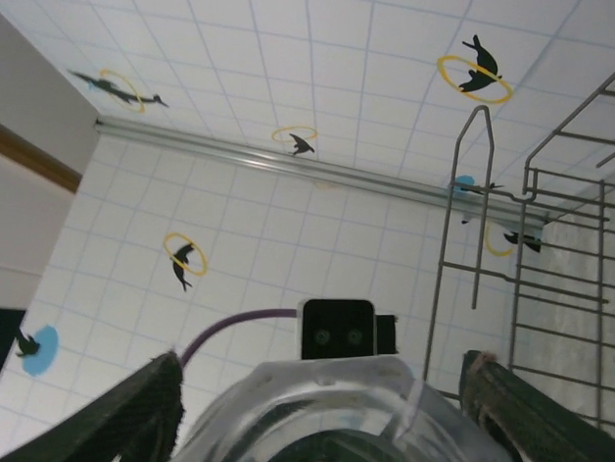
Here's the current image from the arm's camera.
### Camera-to-surface at (x=55, y=364) range in millimetres?
Approx. 749 mm.

### Check whether the distance from the camera to the surface at (x=64, y=88) is below 600 mm.
No.

### I want to know how far the surface at (x=362, y=225) is from the surface at (x=55, y=364). Give it in millimetres.
Approx. 666 mm.

### Is the surface at (x=265, y=295) or the surface at (x=552, y=323) the nearer one?
The surface at (x=552, y=323).

### How far away does the surface at (x=307, y=284) sit from the point where this was shot in millimetres?
Approx. 756 mm.

### Depth of the surface at (x=362, y=225) from the viewer in millimetres?
Approx. 778 mm.

### What is the true 3D distance from the surface at (x=265, y=295) to the surface at (x=440, y=184) in millimetres?
Approx. 403 mm.

### So how far away from us is the surface at (x=440, y=184) in this picture in millimetres?
Approx. 741 mm.

